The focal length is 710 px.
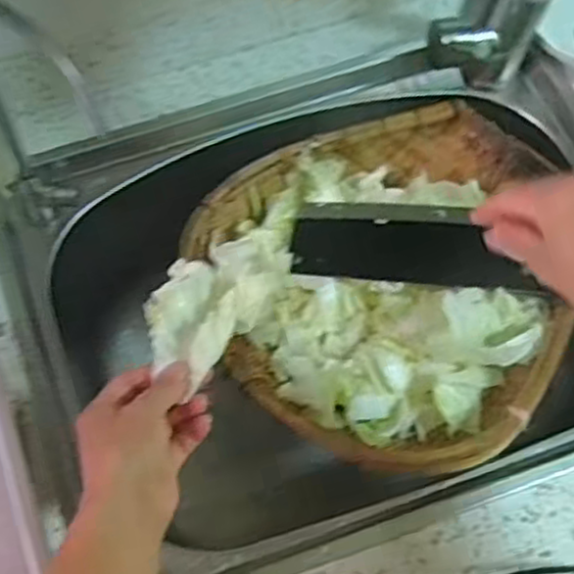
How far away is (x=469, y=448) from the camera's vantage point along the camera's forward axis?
58.0 cm

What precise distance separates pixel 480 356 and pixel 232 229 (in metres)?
0.256

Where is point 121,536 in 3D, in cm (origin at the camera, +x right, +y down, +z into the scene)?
(-8.7, 13.2, 36.0)

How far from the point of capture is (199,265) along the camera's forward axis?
0.483m

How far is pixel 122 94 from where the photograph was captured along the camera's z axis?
2.261 ft

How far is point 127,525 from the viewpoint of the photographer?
14.37 inches

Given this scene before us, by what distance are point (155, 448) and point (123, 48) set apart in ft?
1.382

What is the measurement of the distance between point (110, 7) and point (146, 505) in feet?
1.565

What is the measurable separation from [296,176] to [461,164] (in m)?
0.163

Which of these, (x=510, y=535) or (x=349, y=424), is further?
(x=349, y=424)

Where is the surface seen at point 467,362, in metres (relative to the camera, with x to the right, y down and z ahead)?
(0.152, 0.066, 0.623)

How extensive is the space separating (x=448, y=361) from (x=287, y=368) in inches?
5.35

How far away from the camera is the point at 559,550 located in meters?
0.532

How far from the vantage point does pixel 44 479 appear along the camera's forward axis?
1.724 feet

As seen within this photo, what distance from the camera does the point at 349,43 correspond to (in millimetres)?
735

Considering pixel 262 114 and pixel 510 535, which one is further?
pixel 262 114

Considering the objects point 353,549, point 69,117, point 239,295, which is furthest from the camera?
point 69,117

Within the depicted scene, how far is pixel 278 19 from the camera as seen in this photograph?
728mm

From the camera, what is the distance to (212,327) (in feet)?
1.508

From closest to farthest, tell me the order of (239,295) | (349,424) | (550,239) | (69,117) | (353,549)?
(550,239)
(239,295)
(353,549)
(349,424)
(69,117)

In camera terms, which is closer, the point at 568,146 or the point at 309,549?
the point at 309,549

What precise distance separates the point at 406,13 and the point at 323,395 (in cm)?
38.5

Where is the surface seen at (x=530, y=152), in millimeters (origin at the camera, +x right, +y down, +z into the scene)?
(222, -122, 702)
